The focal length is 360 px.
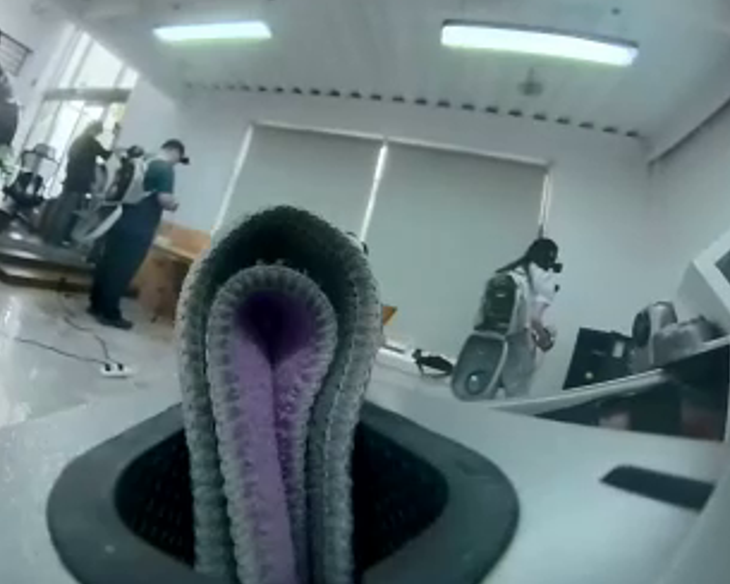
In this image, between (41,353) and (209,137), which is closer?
(41,353)

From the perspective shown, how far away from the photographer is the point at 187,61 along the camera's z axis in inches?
132.37

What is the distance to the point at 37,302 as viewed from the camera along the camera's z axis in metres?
2.18

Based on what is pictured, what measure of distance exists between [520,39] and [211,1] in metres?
2.38

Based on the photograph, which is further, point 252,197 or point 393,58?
point 252,197

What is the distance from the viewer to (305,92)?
3783 millimetres

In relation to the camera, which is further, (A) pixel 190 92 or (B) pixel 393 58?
(A) pixel 190 92

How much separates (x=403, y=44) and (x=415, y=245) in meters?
2.00

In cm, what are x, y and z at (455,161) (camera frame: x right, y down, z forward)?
(100.7, -133.0, 374.4)

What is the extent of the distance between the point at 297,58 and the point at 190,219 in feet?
8.01

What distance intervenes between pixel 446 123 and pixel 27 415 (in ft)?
13.46

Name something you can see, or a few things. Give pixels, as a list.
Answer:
- folded purple cloth (283,348)

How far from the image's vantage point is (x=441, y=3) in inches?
79.12

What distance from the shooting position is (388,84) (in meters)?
3.32

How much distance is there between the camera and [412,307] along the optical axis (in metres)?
3.94

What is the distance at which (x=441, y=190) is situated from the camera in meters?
3.80

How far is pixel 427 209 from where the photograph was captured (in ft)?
12.61

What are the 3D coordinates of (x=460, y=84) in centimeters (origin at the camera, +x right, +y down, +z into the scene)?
(97.7, -184.3, 305.2)
